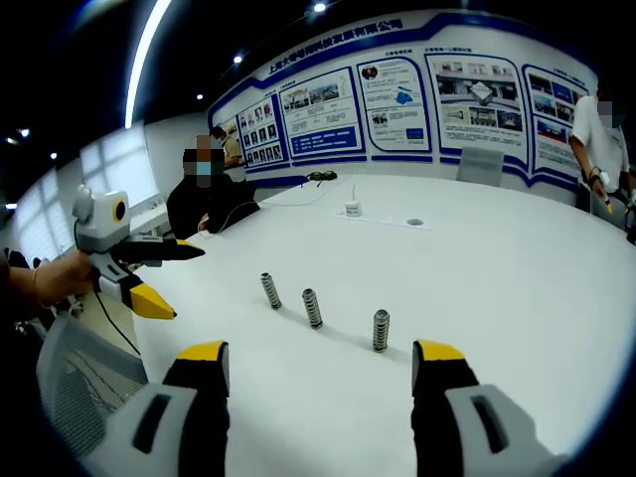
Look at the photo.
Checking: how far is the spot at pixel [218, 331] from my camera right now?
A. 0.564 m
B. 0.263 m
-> B
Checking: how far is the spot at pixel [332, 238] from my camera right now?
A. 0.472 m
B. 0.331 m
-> A
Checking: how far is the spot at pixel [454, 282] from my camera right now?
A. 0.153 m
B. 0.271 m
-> B
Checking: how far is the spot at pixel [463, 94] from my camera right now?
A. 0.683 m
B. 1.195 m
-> B
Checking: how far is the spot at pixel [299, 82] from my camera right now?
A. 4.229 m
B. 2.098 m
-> B
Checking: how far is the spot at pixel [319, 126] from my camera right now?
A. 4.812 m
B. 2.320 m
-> B
